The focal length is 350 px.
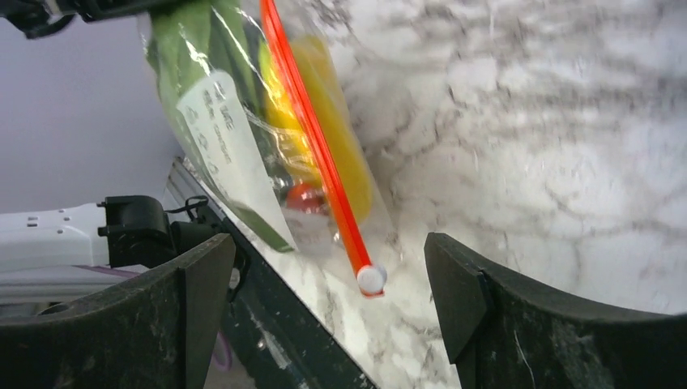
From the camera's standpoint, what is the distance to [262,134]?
0.642 ft

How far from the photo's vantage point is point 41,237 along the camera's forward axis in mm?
372

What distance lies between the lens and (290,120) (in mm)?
191

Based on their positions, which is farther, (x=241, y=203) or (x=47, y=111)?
(x=47, y=111)

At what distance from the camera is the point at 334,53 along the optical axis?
1.299 ft

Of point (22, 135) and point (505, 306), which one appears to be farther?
point (22, 135)

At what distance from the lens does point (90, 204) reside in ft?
1.367

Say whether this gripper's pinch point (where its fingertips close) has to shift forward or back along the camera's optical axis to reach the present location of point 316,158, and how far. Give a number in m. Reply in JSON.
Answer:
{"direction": "forward", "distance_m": 0.036}

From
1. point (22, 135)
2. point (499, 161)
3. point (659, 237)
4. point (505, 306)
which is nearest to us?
point (505, 306)

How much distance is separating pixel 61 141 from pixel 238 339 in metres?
0.476

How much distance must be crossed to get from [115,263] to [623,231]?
0.488 metres

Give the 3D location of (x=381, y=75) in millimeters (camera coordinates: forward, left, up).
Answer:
(339, -35, 117)

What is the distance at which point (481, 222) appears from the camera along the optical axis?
0.247 meters

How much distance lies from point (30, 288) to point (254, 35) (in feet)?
2.426

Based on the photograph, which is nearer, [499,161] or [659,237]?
[659,237]

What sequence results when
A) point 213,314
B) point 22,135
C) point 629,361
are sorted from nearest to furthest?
point 629,361, point 213,314, point 22,135

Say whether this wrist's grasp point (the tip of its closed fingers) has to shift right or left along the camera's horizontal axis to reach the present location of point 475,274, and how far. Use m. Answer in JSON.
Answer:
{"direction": "right", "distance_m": 0.042}

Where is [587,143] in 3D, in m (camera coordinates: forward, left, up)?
(0.208, -0.145, 0.032)

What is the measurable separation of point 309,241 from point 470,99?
0.167 meters

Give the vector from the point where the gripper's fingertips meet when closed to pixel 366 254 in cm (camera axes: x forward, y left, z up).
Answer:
(4.6, -1.8, -1.4)

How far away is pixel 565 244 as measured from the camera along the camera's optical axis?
0.209 metres

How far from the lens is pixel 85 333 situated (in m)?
0.062

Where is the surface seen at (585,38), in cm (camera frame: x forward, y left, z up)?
(21.8, -15.0, 9.9)

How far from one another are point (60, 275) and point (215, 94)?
0.701 m

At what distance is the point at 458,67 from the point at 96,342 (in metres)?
0.286

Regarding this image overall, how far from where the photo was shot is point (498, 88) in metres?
0.253

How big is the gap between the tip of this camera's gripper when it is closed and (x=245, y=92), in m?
0.105
